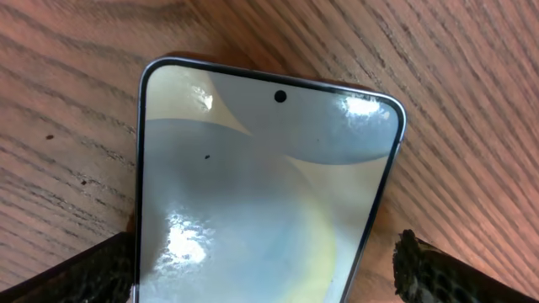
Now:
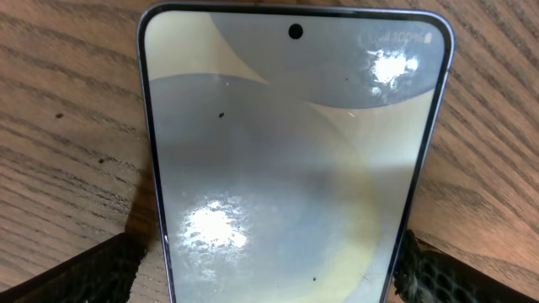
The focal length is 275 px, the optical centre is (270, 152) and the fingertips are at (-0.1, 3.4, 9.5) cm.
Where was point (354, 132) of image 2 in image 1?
[320, 183]
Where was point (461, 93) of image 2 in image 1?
[411, 158]
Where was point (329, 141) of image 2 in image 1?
[297, 187]
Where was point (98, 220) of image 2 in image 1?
[70, 238]
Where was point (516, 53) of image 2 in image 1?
[453, 132]
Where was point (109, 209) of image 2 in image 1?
[83, 228]
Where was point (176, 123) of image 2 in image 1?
[165, 158]
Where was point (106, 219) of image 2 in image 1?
[78, 237]
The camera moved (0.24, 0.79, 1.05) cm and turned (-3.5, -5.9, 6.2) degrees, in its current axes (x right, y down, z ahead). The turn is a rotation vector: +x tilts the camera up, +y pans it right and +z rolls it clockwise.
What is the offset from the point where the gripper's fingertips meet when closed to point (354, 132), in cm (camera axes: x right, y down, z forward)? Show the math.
In image 1: (320, 183)
Lens distortion: small
Without the rotation = (320, 183) rotated by (3.5, 5.9, -6.2) degrees = (352, 159)
Disparity in y = 159 - 132 = 27 px
Pixels from centre = 159 - 152 = 7 px
Depth = (focal length * move down - pixels from centre * move ahead) / disparity = (275 * 0.79 - 7 * 1.05) / 27 = (217.25 - 7.35) / 27 = 209.9 / 27 = 7.8 cm
Right of the camera = (x - centre x) * depth / focal length = (354 - 270) * 7.8 / 275 = 2.4 cm
Down from the camera = (y - centre y) * depth / focal length = (132 - 152) * 7.8 / 275 = -0.6 cm
From the fingertips = (right, down, depth) - fingertips = (2.4, -0.6, 7.8) - (-0.1, 3.4, 9.5) = (2.5, -4.0, -1.7) cm
Would closing now pinch that exact spot? no
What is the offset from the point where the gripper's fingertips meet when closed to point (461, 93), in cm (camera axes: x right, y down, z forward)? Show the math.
In image 1: (411, 158)
Lens distortion: small
Without the rotation = (411, 158) rotated by (3.5, 5.9, -6.2) degrees = (448, 123)
Disparity in y = 123 - 93 = 30 px
Pixels from centre = 123 - 152 = -29 px
Depth = (focal length * move down - pixels from centre * move ahead) / disparity = (275 * 0.79 - (-29) * 1.05) / 30 = (217.25 - (-30.45)) / 30 = 247.7 / 30 = 8.3 cm
Right of the camera = (x - centre x) * depth / focal length = (461 - 270) * 8.3 / 275 = 5.8 cm
Down from the camera = (y - centre y) * depth / focal length = (93 - 152) * 8.3 / 275 = -1.8 cm
From the fingertips = (right, down, depth) - fingertips = (5.8, -1.8, 8.3) - (-0.1, 3.4, 9.5) = (5.9, -5.2, -1.2) cm
Would closing now pinch that exact spot? no
